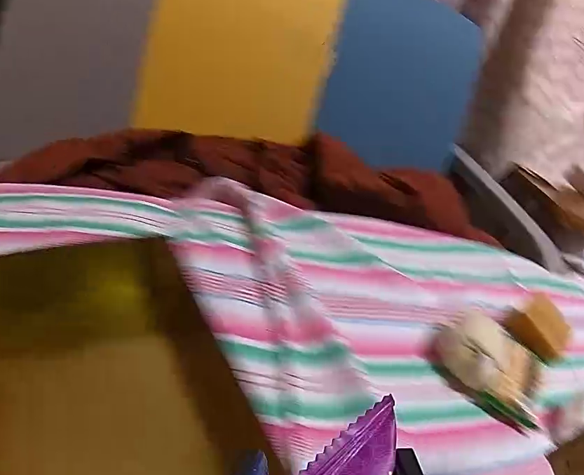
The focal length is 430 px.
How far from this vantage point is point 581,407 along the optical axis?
29.3cm

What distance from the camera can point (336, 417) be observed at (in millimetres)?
253

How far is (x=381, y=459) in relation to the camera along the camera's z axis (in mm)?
96

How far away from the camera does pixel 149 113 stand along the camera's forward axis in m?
0.86

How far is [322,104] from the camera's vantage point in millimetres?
919

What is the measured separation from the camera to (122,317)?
28.0 cm

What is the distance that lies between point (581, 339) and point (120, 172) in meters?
0.67

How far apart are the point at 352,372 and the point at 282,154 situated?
1.992 ft

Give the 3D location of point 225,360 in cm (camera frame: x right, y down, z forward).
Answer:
(-3.4, 6.1, 21.1)

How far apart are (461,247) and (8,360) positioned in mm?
487

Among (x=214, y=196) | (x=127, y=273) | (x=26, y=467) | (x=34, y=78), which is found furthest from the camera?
(x=34, y=78)

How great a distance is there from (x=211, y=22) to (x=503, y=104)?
0.71 meters

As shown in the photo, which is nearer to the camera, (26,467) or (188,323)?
(26,467)

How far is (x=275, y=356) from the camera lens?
284 mm

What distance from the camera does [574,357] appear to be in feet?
1.35

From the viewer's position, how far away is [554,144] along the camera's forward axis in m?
1.03

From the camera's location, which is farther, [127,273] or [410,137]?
[410,137]

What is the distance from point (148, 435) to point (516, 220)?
787 mm

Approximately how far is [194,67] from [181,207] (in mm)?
529

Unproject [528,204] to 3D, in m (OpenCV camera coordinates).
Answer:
(0.585, -0.111, 0.977)

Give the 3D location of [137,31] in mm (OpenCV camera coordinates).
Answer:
(-319, -445, 791)

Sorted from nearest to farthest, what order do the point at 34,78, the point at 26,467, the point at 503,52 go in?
the point at 26,467, the point at 34,78, the point at 503,52

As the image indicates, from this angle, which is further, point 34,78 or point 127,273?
point 34,78
